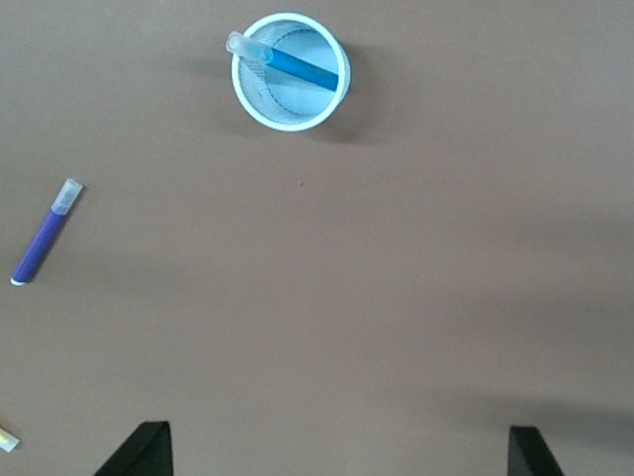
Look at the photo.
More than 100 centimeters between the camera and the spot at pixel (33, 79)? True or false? False.
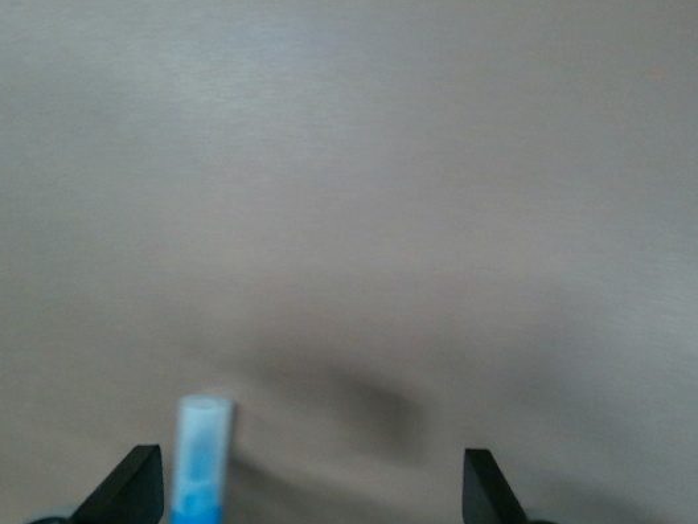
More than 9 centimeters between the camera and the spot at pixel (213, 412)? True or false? True.
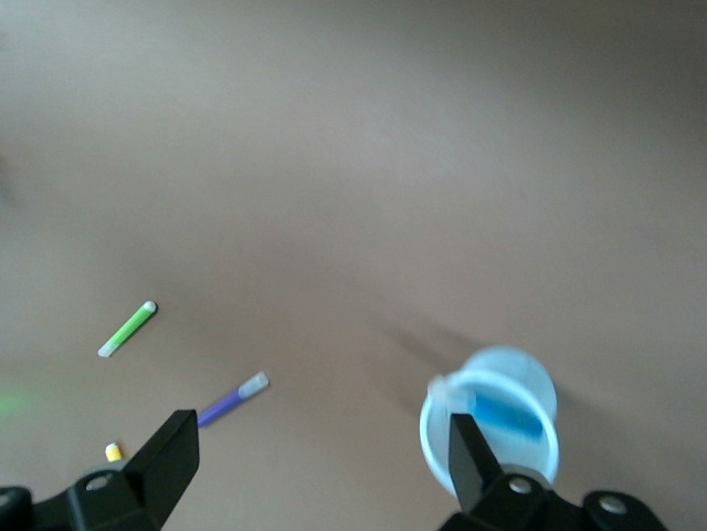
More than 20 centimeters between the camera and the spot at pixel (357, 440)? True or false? True.
